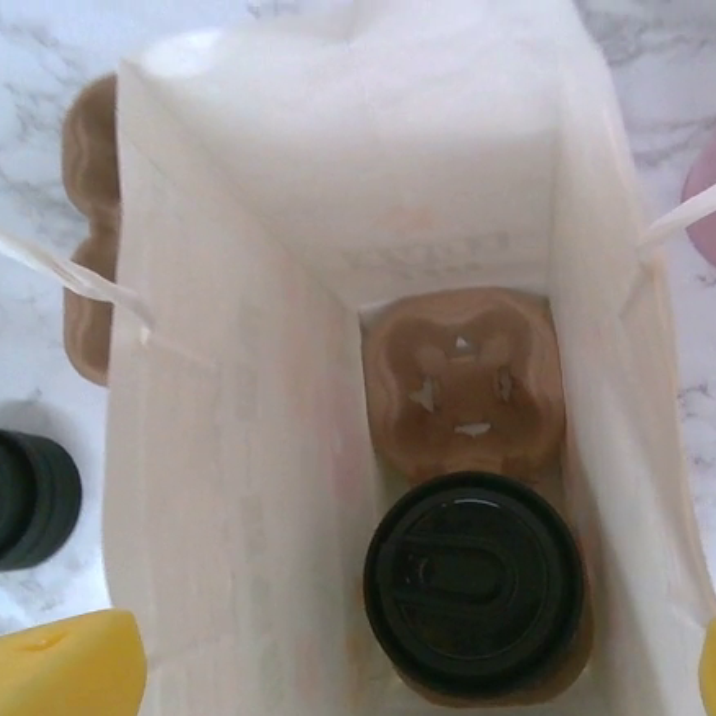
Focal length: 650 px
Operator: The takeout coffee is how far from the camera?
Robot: 250 mm.
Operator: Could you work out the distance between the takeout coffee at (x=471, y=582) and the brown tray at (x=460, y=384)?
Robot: 149 mm.
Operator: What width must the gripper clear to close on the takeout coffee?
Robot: 87 mm.
